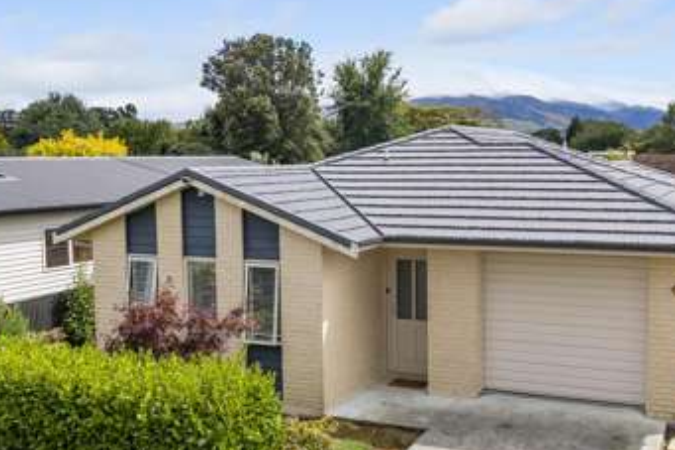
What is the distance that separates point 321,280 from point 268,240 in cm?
111

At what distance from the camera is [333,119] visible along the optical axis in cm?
6805

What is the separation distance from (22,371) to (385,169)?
8.97 m

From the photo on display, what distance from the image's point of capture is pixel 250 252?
43.0ft

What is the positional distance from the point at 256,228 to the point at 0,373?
5.04 m

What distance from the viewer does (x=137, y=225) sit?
14202 millimetres

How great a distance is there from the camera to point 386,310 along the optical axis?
14410mm

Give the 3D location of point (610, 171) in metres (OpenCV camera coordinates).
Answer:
(5.15, -1.01, 15.04)

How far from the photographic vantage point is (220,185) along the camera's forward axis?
1303 centimetres

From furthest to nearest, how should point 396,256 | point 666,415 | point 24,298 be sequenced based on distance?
point 24,298 > point 396,256 > point 666,415

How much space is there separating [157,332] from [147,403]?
141 inches

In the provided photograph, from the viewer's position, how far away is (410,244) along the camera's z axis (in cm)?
1291

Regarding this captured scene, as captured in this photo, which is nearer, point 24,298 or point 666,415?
point 666,415

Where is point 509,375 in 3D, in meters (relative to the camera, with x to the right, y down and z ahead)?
(2.84, 2.48, 13.19)

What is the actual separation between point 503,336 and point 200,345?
495 centimetres

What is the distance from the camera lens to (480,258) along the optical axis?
13012mm

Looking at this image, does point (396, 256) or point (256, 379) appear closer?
point (256, 379)

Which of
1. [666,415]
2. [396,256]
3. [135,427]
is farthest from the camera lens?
[396,256]

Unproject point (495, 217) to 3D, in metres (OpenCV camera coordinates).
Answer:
(2.57, -0.13, 13.04)

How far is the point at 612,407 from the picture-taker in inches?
488

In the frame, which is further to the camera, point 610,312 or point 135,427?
point 610,312

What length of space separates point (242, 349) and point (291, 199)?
273 centimetres

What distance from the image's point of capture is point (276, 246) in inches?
507
